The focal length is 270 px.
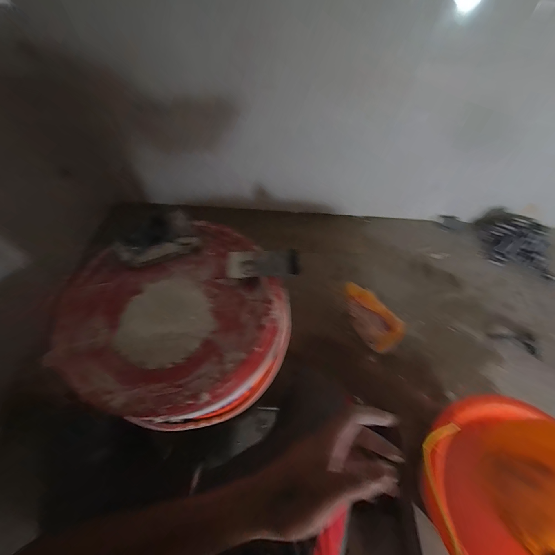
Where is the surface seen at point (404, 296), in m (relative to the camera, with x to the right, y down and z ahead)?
(0.393, 0.058, 0.837)

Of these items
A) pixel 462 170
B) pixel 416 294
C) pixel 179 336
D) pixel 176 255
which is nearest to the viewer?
pixel 179 336

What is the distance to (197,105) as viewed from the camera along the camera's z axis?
0.62 meters

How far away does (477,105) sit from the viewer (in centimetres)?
83.9

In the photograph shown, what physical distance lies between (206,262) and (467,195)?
3.346 ft

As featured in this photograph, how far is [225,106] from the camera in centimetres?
69.7

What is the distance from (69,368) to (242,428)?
51.3 cm

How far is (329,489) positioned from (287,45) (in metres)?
0.95

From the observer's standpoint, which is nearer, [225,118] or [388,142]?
[225,118]

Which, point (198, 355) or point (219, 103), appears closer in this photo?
point (198, 355)

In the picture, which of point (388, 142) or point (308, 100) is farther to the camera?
point (388, 142)

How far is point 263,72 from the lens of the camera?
2.388 ft

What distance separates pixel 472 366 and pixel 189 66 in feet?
3.13

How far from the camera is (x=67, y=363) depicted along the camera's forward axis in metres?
0.33

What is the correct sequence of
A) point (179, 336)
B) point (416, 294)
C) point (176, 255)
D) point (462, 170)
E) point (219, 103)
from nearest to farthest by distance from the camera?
1. point (179, 336)
2. point (176, 255)
3. point (219, 103)
4. point (416, 294)
5. point (462, 170)

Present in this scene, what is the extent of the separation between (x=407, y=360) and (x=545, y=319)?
1.462 ft

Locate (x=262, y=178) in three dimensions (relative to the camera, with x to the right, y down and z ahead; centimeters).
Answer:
(-5.5, -35.7, 96.9)

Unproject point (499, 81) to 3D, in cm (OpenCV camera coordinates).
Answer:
(65.0, -57.6, 79.0)

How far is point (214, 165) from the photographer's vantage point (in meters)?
0.83

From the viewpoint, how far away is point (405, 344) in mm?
745

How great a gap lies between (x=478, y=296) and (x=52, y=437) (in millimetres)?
1281

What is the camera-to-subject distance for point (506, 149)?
888mm

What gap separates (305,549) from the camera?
1.188 ft
